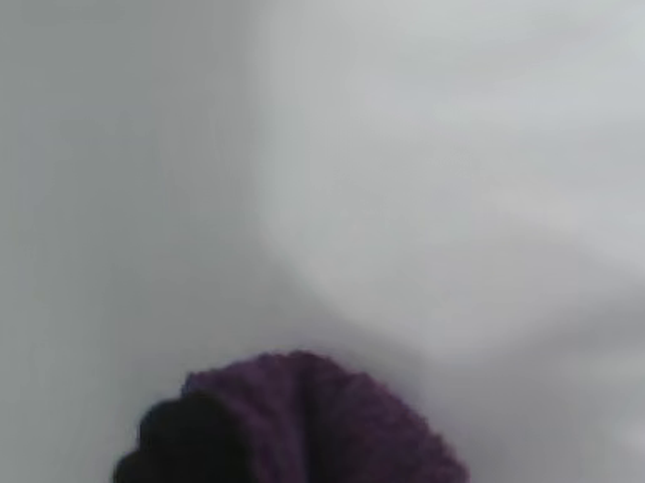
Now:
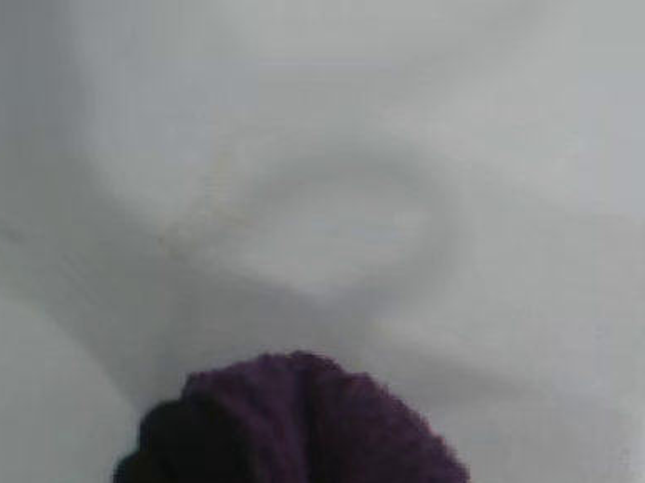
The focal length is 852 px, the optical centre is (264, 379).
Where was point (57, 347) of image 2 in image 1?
out of view
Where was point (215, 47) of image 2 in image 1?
out of view
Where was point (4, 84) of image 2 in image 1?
out of view
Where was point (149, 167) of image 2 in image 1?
out of view
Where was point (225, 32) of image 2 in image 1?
out of view
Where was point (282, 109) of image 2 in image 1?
out of view
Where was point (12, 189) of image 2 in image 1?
out of view
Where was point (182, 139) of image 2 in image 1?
out of view
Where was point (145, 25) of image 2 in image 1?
out of view
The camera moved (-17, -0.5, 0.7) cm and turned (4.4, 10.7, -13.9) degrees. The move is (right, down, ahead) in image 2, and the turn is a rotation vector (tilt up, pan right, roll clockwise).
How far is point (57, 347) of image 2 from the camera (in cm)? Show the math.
Same point in image 1: out of view, so can't triangulate
Depth by eye ≈ 15.3 cm
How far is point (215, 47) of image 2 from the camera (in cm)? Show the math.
Same point in image 1: out of view, so can't triangulate
Depth by eye ≈ 14.1 cm
